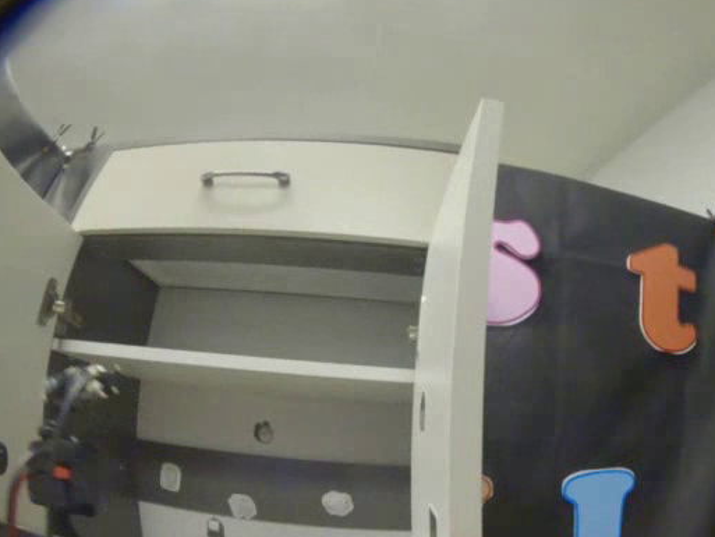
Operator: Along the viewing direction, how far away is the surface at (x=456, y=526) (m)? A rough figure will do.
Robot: It's 0.15 m away.
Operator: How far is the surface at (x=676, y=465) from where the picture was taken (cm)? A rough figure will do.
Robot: 58 cm, roughly.
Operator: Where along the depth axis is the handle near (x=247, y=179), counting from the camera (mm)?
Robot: 542 mm from the camera.
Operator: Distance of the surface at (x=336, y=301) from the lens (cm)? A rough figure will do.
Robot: About 73 cm.
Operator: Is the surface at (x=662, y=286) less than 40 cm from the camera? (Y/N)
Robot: N
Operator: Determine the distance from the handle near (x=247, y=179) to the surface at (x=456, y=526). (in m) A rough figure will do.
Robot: ~0.49 m
